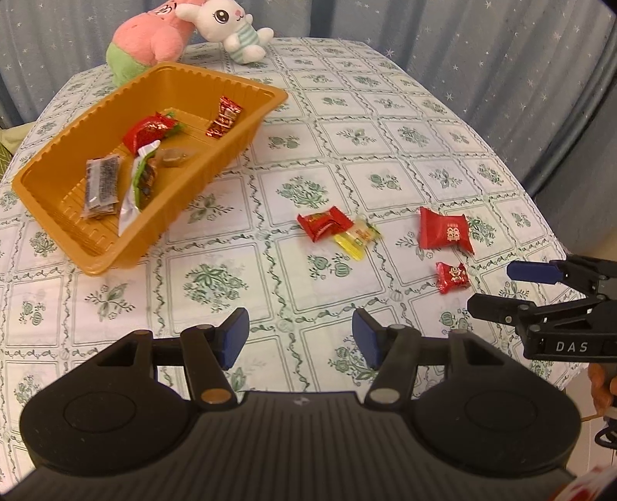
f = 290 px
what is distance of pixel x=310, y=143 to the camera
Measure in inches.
13.6in.

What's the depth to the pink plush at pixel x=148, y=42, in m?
0.324m.

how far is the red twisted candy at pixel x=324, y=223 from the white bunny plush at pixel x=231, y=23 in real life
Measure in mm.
417mm.

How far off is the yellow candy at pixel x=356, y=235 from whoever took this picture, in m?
0.262m.

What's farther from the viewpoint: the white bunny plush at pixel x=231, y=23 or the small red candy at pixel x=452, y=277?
The white bunny plush.

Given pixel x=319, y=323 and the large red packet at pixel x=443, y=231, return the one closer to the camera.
Pixel x=319, y=323.

